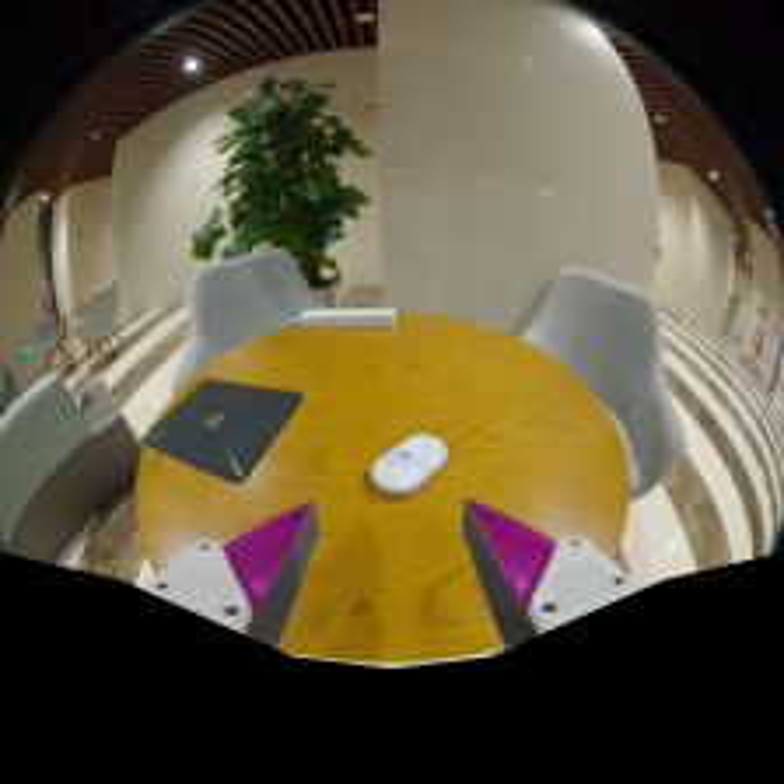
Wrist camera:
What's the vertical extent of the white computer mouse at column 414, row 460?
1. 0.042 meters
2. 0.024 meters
2.
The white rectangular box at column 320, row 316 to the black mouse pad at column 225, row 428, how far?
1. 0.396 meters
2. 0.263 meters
1.
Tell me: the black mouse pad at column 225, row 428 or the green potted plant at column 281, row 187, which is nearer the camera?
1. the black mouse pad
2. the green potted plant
1.
